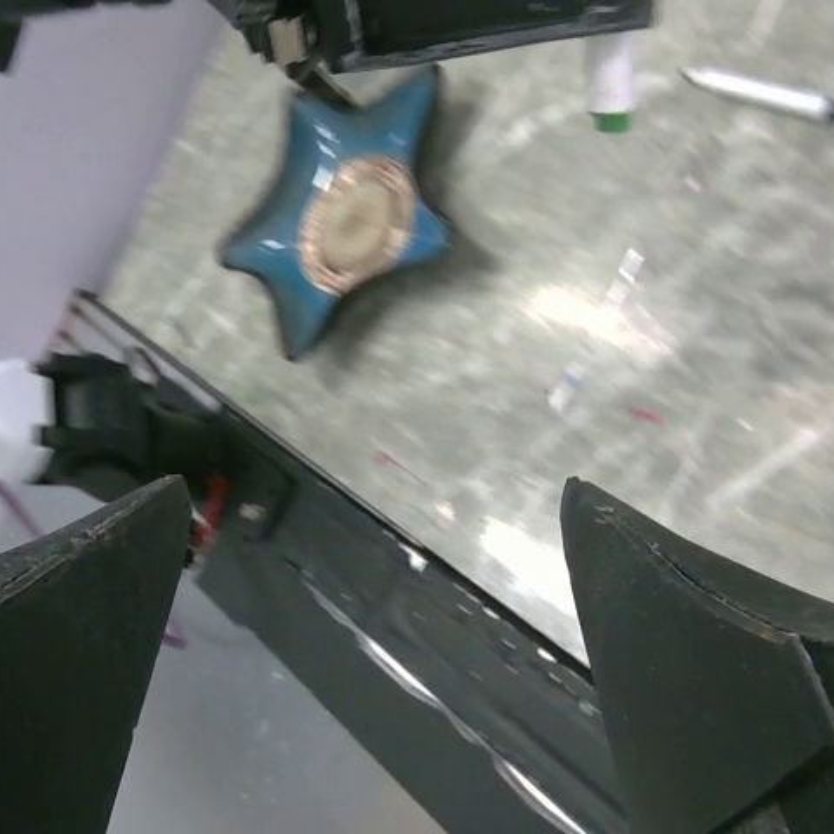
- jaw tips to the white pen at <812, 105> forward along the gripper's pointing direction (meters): 0.258
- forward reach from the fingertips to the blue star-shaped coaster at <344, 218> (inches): 14.0
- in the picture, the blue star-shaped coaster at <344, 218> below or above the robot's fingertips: above
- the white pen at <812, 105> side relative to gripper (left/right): right
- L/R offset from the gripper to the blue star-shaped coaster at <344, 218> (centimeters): left: 3.5
